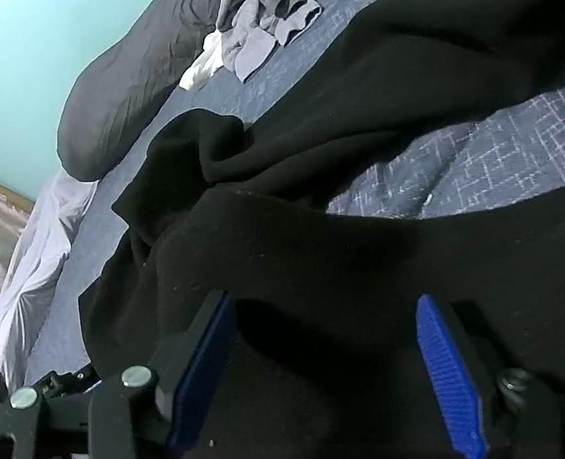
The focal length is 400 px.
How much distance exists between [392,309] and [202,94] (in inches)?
25.62

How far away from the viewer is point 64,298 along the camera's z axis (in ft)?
2.92

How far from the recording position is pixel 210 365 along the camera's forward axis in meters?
0.09

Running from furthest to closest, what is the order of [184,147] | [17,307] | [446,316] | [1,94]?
[1,94] > [17,307] > [184,147] > [446,316]

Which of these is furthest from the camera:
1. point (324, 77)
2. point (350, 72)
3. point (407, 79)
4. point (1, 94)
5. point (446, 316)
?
point (1, 94)

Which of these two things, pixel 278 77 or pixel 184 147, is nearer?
pixel 184 147

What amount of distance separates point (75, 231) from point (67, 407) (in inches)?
50.59

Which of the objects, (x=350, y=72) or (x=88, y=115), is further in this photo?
(x=88, y=115)

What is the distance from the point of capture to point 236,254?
0.14 m

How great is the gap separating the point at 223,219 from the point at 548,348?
11.2 centimetres

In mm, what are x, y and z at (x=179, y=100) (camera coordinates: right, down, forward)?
(-226, -273, 823)

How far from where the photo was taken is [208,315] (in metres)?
0.10

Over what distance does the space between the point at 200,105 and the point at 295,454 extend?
623mm

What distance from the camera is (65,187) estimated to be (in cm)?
128.9

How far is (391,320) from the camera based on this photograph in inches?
5.22

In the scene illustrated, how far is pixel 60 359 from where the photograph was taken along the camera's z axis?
2.171ft

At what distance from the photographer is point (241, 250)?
0.14 metres

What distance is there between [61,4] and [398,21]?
1.33m

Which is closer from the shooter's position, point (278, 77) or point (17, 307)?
point (278, 77)

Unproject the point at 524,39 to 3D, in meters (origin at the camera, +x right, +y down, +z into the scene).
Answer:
(0.103, -0.081, 0.137)

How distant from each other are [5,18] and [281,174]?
1488mm

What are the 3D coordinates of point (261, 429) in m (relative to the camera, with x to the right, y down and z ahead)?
(-0.009, 0.074, 0.136)

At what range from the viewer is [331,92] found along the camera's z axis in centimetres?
25.6
